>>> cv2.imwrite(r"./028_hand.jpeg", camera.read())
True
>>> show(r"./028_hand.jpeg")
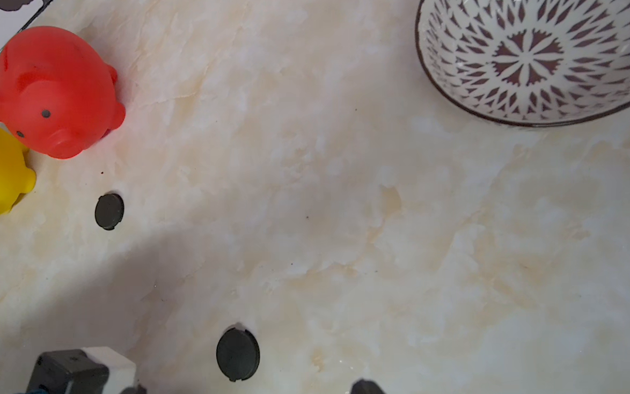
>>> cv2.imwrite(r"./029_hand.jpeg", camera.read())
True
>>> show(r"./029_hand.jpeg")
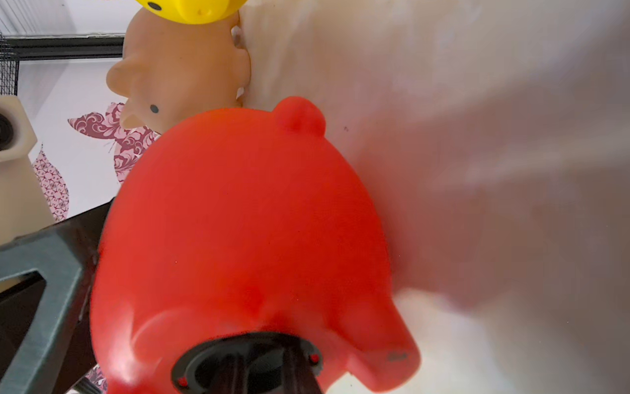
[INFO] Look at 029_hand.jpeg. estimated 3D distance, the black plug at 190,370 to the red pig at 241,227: 0.037 m.
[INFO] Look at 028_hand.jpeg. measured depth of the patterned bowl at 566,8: 0.238 m.
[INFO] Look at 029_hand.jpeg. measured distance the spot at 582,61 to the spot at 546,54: 0.007 m.
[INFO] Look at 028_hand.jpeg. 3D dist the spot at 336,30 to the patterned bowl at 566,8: 0.147 m.
